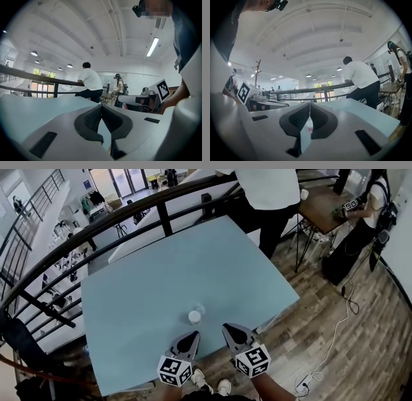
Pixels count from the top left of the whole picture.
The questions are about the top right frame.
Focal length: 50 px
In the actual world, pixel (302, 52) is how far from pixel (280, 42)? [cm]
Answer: 177cm.
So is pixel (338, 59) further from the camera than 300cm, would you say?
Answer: Yes.
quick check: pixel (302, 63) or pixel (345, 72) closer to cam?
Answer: Pixel (345, 72).
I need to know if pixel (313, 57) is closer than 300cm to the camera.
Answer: No.
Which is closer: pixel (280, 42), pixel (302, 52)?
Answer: Pixel (280, 42).
